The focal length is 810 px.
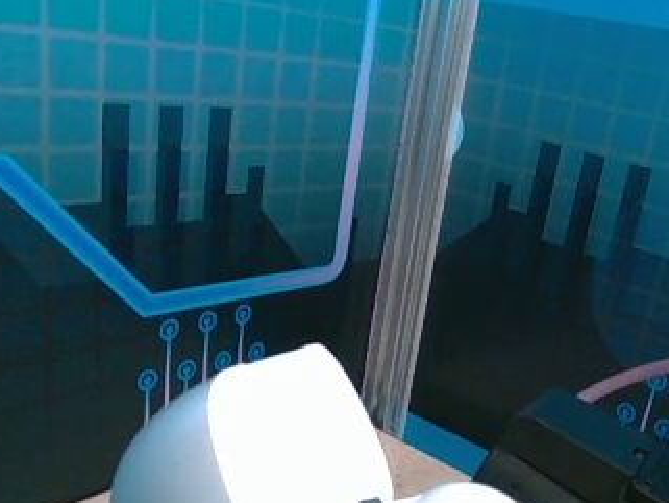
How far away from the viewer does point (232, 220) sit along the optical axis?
0.668m

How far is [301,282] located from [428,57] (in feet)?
0.772

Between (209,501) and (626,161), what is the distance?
66.6cm

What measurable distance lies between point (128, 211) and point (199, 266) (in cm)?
7.9

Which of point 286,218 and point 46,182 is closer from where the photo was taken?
point 46,182

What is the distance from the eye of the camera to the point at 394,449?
0.754 m

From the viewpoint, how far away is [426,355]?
2.733 feet

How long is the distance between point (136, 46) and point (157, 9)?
2.9cm

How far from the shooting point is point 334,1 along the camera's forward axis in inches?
26.87

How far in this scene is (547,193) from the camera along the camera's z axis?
718mm

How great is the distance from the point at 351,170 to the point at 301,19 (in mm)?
143

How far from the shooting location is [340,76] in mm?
710

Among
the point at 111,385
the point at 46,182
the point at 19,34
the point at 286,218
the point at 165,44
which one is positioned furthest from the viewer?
the point at 286,218

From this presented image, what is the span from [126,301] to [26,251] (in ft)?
0.285

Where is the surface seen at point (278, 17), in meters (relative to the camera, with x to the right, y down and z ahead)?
(-0.040, -0.175, 0.649)

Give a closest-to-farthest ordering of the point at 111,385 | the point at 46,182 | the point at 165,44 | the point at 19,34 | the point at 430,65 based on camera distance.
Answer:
the point at 19,34
the point at 46,182
the point at 165,44
the point at 111,385
the point at 430,65

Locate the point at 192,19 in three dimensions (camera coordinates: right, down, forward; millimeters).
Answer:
(-95, -158, 597)

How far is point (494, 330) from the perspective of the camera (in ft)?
2.531

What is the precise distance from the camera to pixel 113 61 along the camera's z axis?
1.851 feet

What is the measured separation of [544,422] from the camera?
278mm

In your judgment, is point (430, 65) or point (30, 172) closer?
point (30, 172)

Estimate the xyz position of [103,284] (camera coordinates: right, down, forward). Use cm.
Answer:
(-16.2, 2.5, 59.9)

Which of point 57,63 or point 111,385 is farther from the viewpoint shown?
point 111,385
